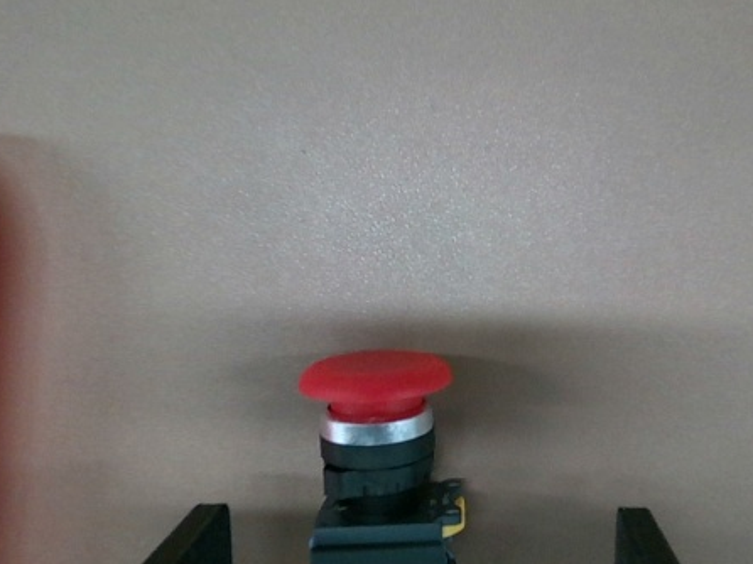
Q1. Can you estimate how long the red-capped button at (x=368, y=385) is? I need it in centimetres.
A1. roughly 3.7 centimetres

